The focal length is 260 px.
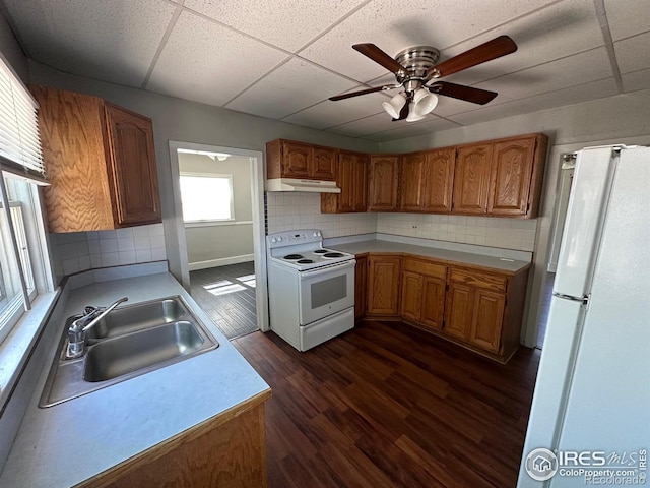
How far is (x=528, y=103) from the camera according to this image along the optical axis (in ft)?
7.43

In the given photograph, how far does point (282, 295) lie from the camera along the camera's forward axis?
9.18 feet

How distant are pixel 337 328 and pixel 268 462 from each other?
146 centimetres

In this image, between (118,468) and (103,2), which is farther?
(103,2)

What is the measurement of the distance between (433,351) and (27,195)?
3.21m

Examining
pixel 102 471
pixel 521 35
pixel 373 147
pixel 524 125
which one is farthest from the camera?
pixel 373 147

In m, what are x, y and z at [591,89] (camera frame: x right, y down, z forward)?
(1.99, -1.15, 1.97)

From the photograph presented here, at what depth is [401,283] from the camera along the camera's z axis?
317 cm

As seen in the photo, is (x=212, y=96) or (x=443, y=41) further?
(x=212, y=96)

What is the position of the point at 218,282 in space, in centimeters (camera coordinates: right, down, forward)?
(-193, 69, 482)

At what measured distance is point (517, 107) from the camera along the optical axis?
2367 mm

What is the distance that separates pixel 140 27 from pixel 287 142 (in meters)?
1.46

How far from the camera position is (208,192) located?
560 centimetres

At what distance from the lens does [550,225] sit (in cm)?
248

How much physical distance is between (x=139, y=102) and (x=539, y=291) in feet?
12.9

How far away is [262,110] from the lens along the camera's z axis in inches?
97.8

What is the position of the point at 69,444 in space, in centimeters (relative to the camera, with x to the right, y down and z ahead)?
(-70, 55, 72)

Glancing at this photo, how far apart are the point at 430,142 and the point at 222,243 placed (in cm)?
458

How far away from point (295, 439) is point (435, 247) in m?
2.64

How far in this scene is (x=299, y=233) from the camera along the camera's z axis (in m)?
3.16

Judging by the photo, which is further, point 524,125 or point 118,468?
point 524,125

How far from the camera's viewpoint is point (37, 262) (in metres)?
1.43

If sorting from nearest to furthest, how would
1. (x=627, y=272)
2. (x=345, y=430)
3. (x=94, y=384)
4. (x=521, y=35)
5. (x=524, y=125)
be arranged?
(x=627, y=272) < (x=94, y=384) < (x=521, y=35) < (x=345, y=430) < (x=524, y=125)
